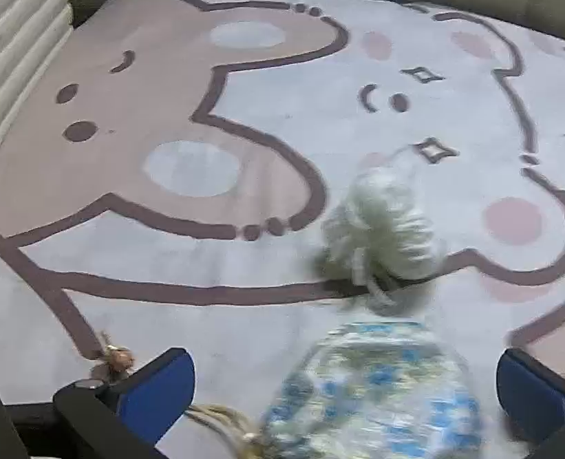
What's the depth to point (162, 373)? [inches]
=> around 5.1 inches
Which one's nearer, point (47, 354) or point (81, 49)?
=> point (47, 354)
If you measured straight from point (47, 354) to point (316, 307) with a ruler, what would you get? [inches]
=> around 5.6 inches
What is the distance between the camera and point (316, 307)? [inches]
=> around 10.4 inches
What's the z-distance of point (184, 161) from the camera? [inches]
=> around 12.8 inches
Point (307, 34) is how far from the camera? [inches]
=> around 17.2 inches
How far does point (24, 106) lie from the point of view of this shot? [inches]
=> around 14.3 inches
